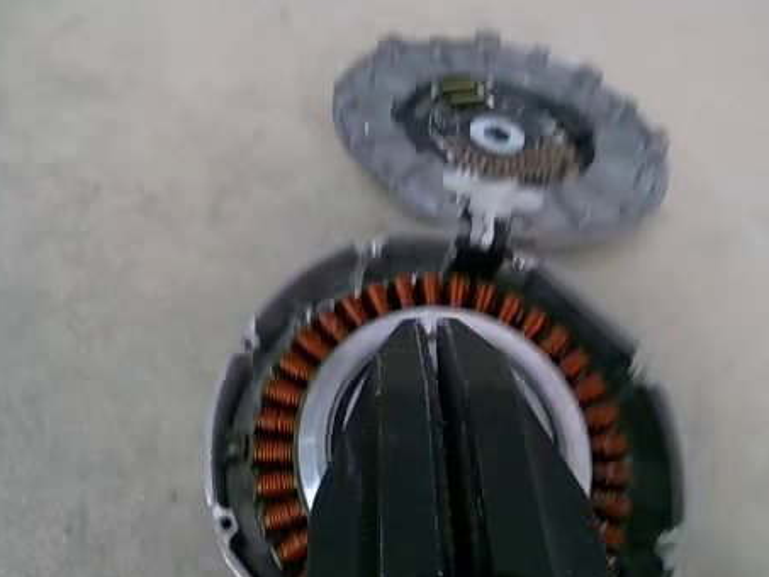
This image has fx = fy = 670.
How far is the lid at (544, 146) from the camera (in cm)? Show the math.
Physical size ≈ 8.5 cm
Edge pixels: (335, 99), (666, 174)
Size in pixels = √((666 − 335)² + (174 − 99)²) = 339 px
Distance from the camera = focal length × physical size ÷ size in pixels = 670 × 8.5 ÷ 339 = 16.8 cm
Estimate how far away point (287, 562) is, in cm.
9.7
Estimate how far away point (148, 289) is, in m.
0.14
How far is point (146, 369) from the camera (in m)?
0.13
